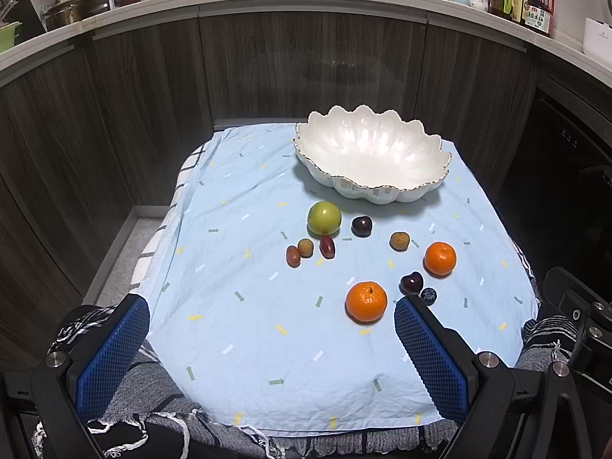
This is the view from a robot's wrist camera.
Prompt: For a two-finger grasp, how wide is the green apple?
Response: 4.7 centimetres

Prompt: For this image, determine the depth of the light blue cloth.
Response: 30.8 centimetres

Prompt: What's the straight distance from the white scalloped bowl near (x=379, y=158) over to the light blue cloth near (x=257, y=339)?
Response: 42.5 centimetres

